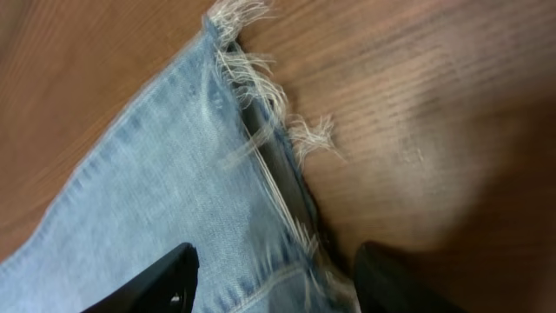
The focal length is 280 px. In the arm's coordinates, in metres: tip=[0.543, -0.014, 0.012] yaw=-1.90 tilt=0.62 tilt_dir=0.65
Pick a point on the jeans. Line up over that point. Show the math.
Jeans: pixel (186, 177)
Spot straight below the gripper: (298, 240)
Error right in the image ≈ -0.064 m
Error up in the image ≈ 0.018 m
Image right, in the arm's axes = (cos(yaw), sin(yaw)) = (cos(-1.90), sin(-1.90)) = (-0.323, -0.946)
Image up, in the arm's axes = (-sin(yaw), cos(yaw)) = (0.946, -0.323)
Move = error right × image right + error up × image up = -0.064 × (-0.323, -0.946) + 0.018 × (0.946, -0.323) = (0.038, 0.055) m
New position = tip + move = (0.543, -0.014) + (0.038, 0.055) = (0.581, 0.041) m
Distance to move = √(0.038² + 0.055²) = 0.067 m
Lined up to begin with (within 0.02 m)? 0.067 ≥ 0.02, so no
